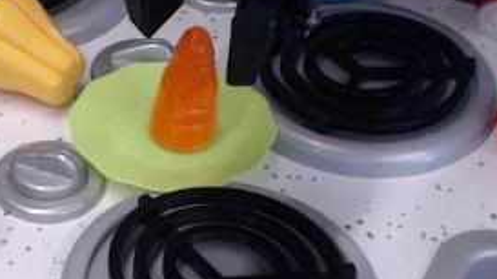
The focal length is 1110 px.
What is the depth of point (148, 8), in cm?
47.1
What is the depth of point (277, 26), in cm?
42.9
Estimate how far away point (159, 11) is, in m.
0.481
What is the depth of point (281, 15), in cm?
42.3
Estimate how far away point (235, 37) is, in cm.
43.5
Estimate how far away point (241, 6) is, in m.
0.420
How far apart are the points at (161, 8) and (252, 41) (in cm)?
6.5
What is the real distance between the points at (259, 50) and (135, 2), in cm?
6.3
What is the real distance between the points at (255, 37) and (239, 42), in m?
0.011
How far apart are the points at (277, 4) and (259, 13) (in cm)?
0.8
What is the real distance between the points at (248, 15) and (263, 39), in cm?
1.2
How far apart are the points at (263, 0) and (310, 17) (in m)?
0.019
